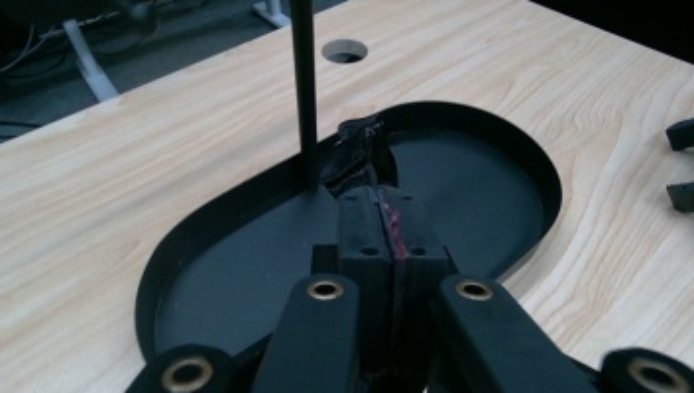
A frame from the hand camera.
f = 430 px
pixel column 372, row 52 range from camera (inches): 17.9
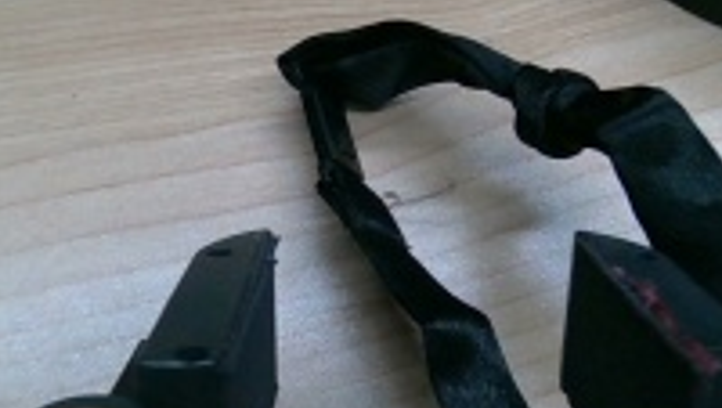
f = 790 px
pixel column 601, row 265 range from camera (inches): 3.5
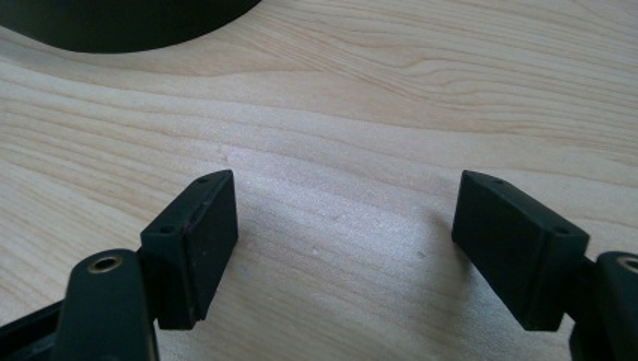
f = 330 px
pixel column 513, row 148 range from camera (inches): 4.7
